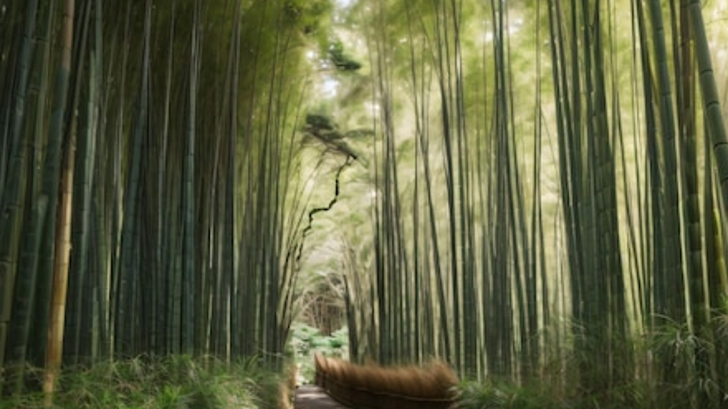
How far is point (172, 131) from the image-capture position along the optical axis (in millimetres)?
6153

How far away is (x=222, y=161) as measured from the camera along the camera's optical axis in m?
7.41

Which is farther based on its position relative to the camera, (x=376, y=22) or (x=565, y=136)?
(x=376, y=22)

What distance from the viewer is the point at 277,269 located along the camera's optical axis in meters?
10.7

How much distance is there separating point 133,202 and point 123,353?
3.57 feet

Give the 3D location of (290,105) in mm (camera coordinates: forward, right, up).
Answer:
(9548, -984, 1323)

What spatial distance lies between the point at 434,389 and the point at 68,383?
15.6ft

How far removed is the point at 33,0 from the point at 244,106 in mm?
5068

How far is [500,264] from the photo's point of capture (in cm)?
641

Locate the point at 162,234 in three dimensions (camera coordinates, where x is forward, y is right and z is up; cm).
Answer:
(554, -157, -23)

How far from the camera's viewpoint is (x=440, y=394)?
735 centimetres

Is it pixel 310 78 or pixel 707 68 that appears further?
pixel 310 78

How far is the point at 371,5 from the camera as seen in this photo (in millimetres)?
8370

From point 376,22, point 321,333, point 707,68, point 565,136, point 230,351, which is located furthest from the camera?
point 321,333

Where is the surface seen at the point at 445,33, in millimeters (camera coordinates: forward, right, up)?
(6730, 765, 1594)

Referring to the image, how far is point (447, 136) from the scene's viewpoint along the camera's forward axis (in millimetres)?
6916

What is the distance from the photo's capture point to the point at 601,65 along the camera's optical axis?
13.3ft

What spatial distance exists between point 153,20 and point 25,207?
258 centimetres

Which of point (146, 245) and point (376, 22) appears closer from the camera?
point (146, 245)

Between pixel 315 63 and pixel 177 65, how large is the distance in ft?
11.5

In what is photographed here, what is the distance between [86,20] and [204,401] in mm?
2195

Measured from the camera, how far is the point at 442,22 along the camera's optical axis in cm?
754

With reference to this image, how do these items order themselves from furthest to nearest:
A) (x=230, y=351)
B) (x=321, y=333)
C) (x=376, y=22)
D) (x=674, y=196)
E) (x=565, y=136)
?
(x=321, y=333)
(x=376, y=22)
(x=230, y=351)
(x=565, y=136)
(x=674, y=196)
